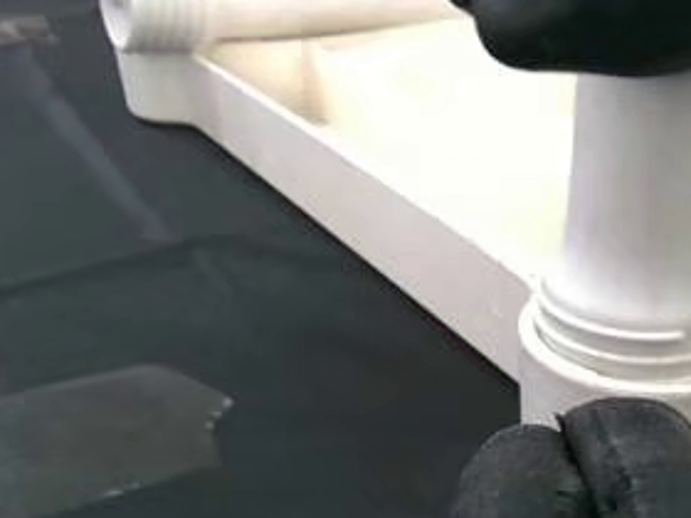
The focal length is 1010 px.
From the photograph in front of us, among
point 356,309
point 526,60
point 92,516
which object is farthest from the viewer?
point 356,309

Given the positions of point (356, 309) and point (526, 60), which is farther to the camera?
point (356, 309)

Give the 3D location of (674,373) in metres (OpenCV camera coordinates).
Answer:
(0.066, 0.023, 0.191)

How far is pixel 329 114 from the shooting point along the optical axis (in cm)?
44.1

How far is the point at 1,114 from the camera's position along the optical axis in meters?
0.50

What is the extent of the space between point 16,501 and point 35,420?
32 mm

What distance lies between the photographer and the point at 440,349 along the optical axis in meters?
0.28

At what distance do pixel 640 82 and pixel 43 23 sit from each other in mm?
532

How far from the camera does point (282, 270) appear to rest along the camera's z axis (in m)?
0.33

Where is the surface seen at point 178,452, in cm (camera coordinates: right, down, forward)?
(-3.9, 4.7, 24.6)

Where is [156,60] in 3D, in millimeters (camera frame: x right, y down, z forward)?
(-78, -84, 455)

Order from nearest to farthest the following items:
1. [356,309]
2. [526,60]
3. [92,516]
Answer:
[526,60] < [92,516] < [356,309]

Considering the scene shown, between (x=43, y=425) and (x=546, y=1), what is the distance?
0.559 feet

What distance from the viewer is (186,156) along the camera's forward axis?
437 mm

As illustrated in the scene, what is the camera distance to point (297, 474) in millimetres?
234

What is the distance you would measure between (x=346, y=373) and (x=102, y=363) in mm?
68

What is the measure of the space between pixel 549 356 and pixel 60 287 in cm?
18.1

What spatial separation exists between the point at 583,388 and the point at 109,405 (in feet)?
0.42

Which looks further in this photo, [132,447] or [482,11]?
[132,447]

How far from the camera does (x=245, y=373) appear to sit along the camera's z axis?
27.7 centimetres

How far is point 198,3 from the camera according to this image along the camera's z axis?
1.425 feet

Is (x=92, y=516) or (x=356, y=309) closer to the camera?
(x=92, y=516)

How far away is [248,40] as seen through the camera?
448 mm
